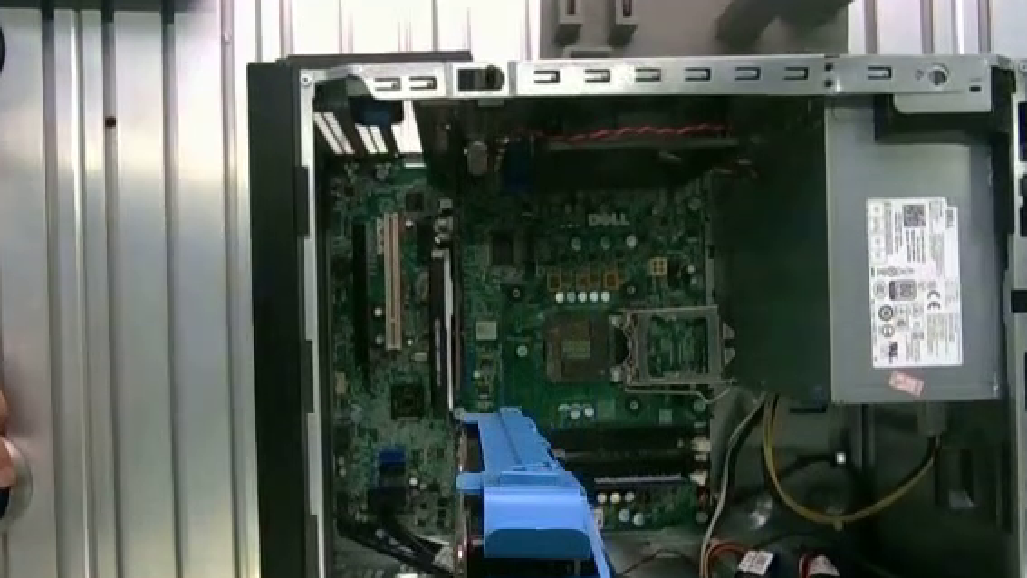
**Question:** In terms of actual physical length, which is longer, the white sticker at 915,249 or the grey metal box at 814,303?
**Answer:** grey metal box

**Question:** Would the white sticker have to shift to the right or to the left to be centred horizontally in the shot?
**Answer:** left

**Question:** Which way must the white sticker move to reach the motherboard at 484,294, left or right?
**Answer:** left

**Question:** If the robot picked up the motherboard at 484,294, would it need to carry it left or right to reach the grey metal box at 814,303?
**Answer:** right

